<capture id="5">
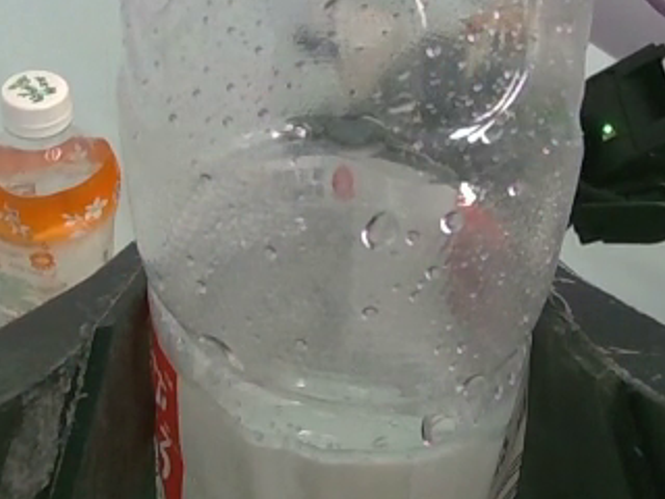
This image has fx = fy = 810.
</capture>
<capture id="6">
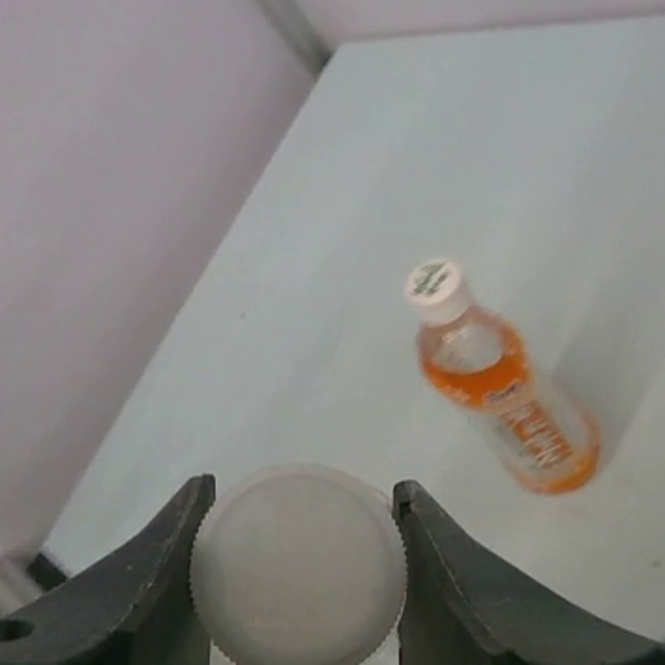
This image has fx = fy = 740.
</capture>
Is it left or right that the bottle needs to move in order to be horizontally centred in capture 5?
right

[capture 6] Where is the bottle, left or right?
right

